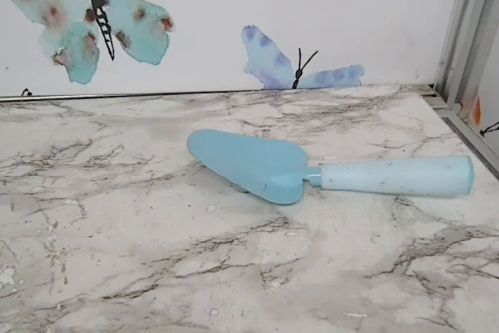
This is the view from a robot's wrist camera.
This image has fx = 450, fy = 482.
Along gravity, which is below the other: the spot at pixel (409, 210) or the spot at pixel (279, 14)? The spot at pixel (409, 210)
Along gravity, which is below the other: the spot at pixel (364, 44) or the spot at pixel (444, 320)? The spot at pixel (444, 320)
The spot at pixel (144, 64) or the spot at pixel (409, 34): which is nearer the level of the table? The spot at pixel (144, 64)
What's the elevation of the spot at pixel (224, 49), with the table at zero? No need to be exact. 4 centimetres
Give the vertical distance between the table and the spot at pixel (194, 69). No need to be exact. 2 centimetres
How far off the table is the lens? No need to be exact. 19 centimetres
